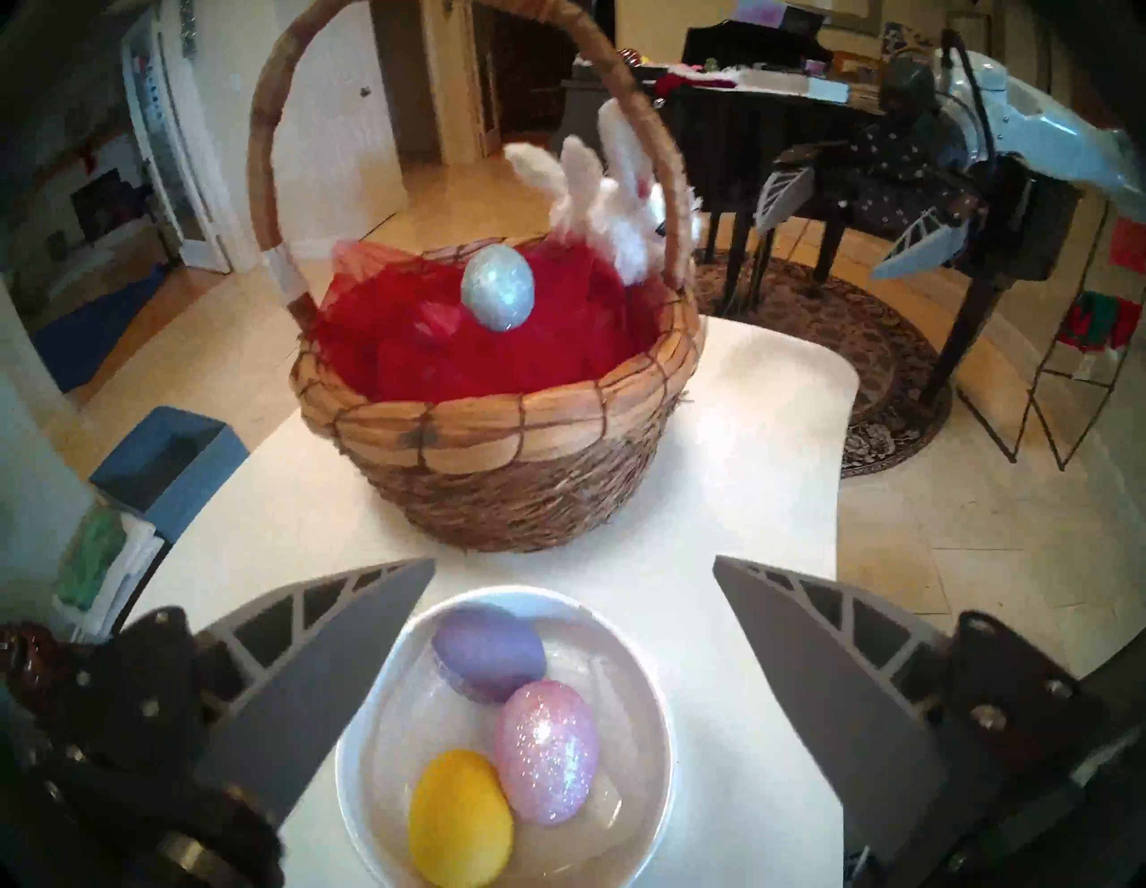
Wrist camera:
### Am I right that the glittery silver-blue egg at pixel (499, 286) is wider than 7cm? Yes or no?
No.

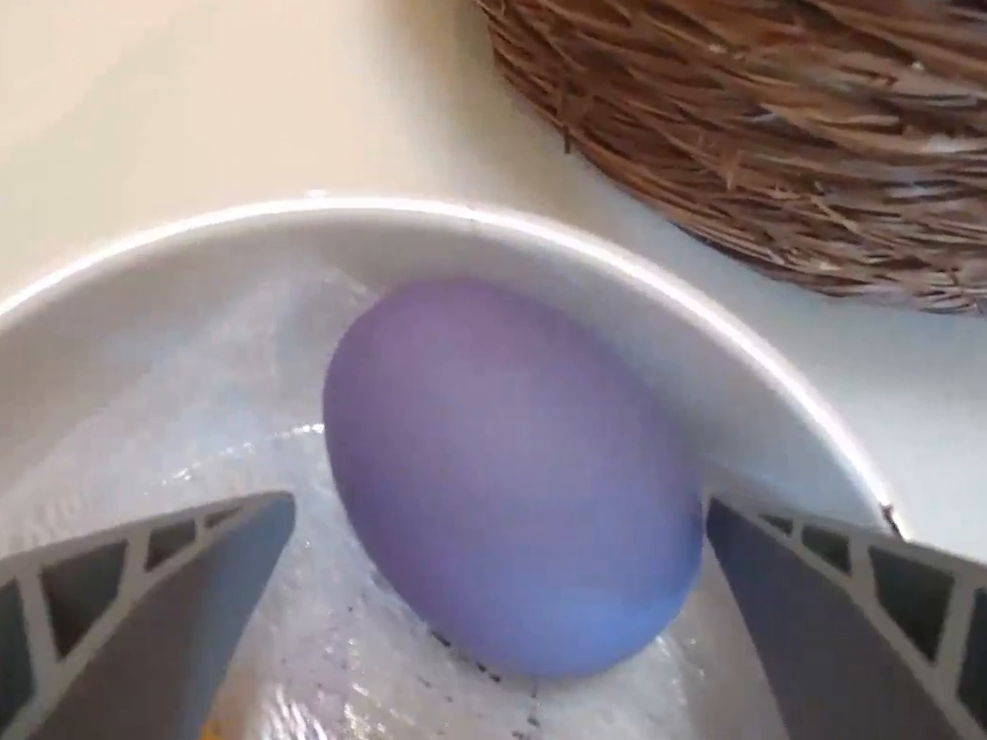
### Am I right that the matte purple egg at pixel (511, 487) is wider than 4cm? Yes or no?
Yes.

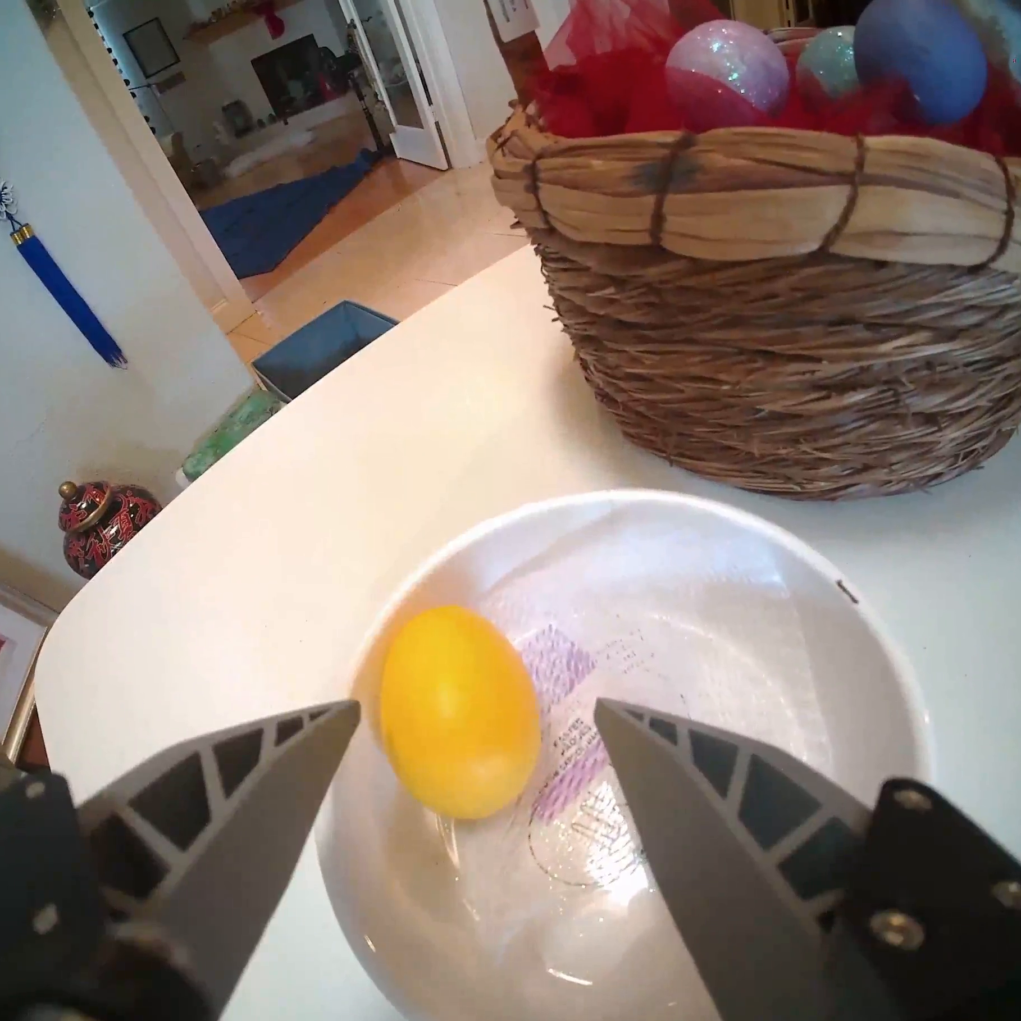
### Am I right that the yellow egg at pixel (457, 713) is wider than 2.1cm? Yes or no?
Yes.

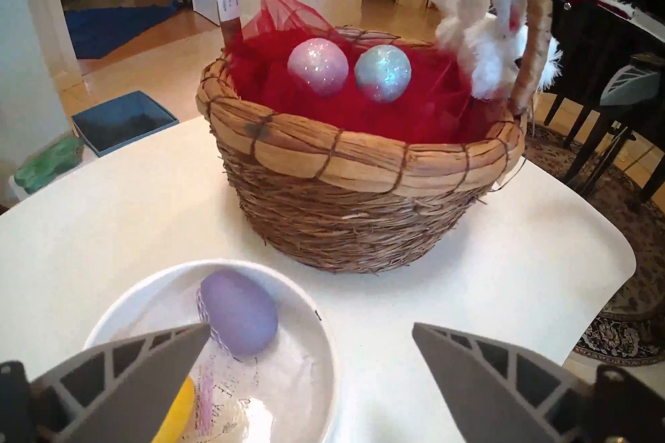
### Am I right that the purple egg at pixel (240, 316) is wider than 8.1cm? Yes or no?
No.

